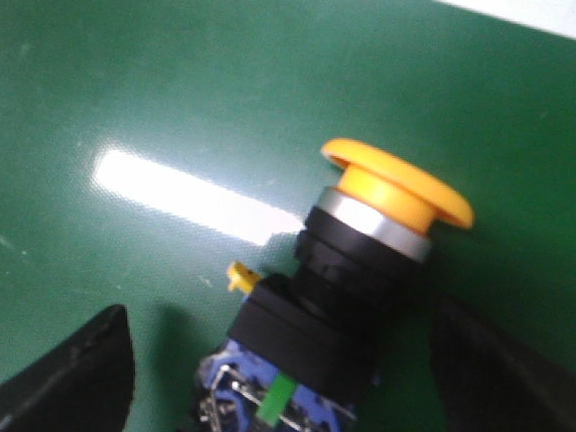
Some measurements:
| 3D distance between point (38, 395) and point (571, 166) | 13.6cm. |
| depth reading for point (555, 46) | 13.9cm. |
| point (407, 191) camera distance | 10.7cm. |
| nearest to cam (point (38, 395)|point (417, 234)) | Point (38, 395). |
